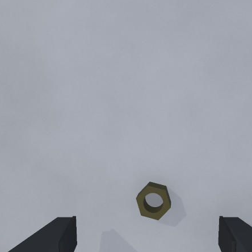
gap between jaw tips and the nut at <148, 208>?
0.010 metres
